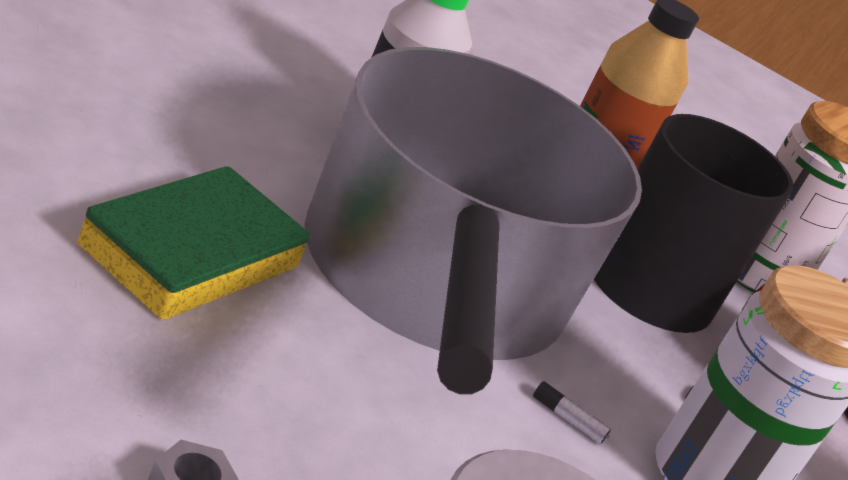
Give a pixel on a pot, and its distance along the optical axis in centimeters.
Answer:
(417, 217), 72.7 centimeters

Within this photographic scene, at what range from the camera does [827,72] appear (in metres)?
3.618

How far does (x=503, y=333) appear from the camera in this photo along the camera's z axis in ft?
2.507

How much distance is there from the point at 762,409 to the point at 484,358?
0.196m

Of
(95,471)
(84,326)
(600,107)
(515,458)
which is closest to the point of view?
(515,458)

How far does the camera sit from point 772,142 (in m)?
1.166

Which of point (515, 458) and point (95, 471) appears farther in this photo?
point (95, 471)

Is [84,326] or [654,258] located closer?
[84,326]

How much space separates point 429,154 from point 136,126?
0.589ft

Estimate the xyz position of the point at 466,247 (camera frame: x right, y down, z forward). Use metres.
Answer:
(0.020, 0.003, 0.658)

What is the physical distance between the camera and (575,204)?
85.5 centimetres

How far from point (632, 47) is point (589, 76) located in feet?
0.701

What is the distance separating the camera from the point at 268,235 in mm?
748

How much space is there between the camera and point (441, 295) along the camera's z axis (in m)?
0.744

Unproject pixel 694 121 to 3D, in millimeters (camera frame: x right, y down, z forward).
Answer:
(167, -73, 880)

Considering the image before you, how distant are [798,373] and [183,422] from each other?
28.9cm

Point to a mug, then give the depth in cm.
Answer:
(693, 223), 82.9 cm

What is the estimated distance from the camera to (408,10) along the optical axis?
878 mm

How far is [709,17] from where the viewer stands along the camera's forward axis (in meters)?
3.620
